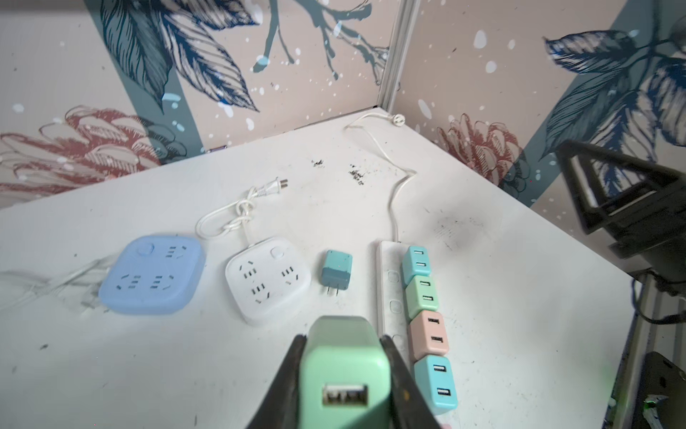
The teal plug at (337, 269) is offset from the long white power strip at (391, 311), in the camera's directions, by 72 mm left, 44 mm up and 35 mm forward.
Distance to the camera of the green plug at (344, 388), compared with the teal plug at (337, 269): closer.
